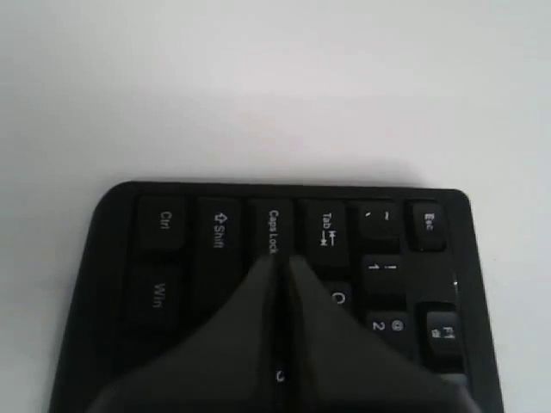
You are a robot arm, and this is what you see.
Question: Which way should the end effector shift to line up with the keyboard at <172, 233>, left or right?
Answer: left

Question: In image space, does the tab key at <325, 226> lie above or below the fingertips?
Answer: above

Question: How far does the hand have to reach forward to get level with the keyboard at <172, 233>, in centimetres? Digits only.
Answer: 3.0

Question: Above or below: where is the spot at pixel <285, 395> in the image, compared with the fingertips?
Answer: below

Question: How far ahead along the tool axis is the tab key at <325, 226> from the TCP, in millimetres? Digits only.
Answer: 35

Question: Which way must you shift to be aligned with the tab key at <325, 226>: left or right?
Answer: right

